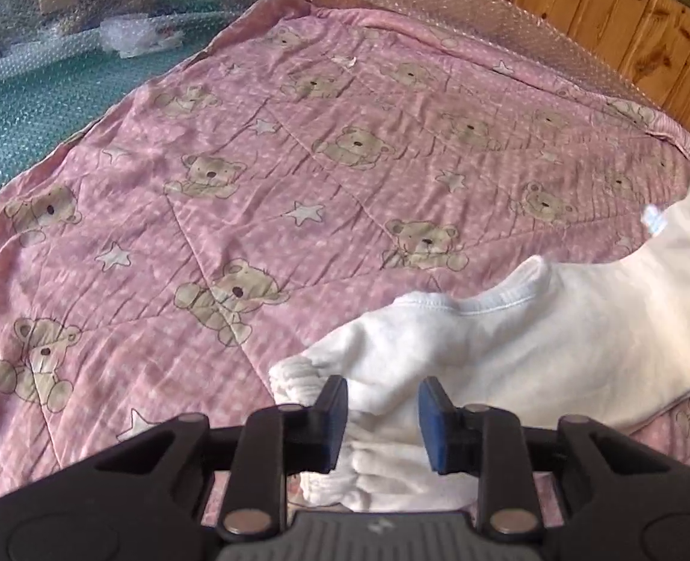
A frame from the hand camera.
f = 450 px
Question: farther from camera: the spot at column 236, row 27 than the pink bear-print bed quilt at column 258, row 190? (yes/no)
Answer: yes

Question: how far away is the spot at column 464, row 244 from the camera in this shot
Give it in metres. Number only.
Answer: 0.315

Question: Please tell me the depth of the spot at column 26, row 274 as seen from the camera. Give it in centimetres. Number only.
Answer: 25.0

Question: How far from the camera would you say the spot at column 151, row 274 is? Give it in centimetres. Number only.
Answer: 26.7

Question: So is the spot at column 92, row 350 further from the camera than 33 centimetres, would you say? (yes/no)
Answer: no

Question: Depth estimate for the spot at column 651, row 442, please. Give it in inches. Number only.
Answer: 8.8

